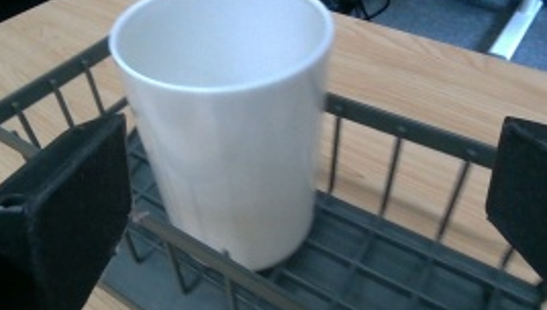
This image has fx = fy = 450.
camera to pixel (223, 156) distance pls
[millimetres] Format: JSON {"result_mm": 135}
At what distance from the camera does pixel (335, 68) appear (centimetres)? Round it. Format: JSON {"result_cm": 38}
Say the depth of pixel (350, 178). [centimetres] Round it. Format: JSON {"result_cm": 29}
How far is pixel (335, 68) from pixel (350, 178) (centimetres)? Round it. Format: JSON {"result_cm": 13}
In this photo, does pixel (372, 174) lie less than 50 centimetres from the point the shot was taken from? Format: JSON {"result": true}
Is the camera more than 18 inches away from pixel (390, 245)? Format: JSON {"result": false}
